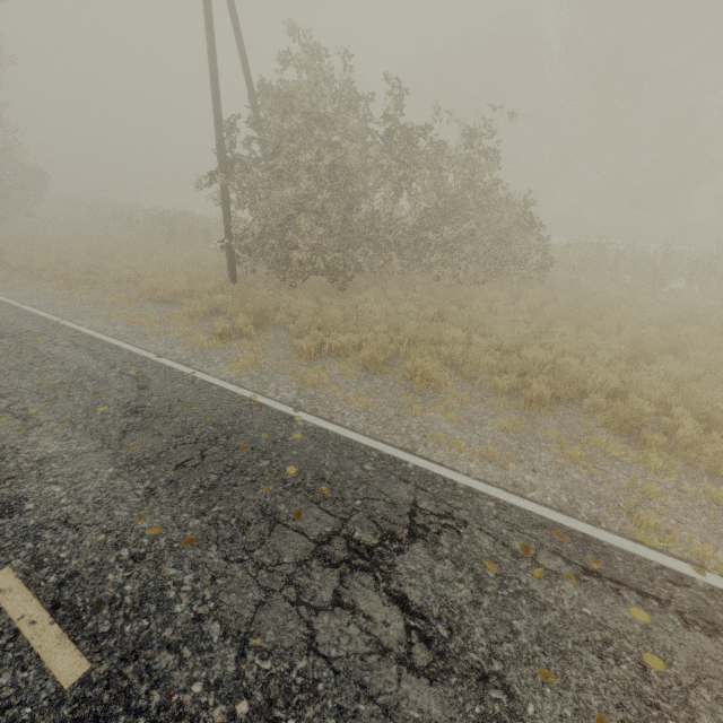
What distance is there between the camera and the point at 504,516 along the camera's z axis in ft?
13.7

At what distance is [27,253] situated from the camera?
16.4 meters

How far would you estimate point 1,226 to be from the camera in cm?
2556

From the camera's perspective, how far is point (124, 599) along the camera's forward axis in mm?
3178

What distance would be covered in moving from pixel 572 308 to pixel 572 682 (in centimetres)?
1052

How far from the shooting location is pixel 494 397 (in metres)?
6.86

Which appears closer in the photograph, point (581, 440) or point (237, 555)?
point (237, 555)

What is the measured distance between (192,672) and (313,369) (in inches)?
210

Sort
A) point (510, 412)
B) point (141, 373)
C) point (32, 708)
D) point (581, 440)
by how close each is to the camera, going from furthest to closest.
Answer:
point (141, 373), point (510, 412), point (581, 440), point (32, 708)

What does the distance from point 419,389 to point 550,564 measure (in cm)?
370

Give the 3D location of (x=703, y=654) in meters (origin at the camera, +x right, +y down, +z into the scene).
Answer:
(2.79, 2.39, 2.95)

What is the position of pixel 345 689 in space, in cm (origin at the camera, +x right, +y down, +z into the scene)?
(-12, 241, 265)

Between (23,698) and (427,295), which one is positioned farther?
(427,295)

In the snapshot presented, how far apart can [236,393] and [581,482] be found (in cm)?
555

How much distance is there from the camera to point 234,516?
400cm

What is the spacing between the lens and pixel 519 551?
3.75 meters

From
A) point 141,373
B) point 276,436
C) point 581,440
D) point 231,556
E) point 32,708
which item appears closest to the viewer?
point 32,708

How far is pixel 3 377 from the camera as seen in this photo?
259 inches

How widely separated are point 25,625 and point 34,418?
3605mm

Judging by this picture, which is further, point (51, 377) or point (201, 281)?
point (201, 281)

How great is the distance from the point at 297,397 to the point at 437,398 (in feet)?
8.53

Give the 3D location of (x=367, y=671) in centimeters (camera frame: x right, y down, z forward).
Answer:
(5, 236, 275)

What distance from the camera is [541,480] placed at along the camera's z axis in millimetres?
4926
